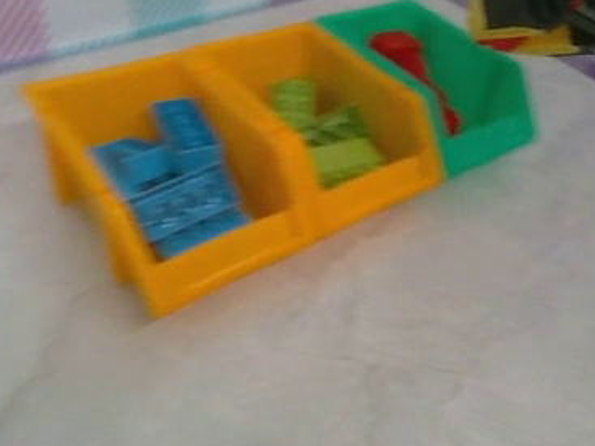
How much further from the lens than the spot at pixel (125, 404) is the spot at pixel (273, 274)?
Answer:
Approx. 7.9 cm.
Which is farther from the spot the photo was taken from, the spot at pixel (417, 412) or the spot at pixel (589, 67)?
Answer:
The spot at pixel (589, 67).
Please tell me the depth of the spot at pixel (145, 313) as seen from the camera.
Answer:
Approx. 40.5 cm.
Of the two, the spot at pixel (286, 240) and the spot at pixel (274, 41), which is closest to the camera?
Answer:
The spot at pixel (286, 240).
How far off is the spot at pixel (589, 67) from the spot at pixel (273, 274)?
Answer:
Approx. 56.2 cm.
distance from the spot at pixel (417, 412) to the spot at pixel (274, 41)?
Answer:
Approx. 31.8 cm.
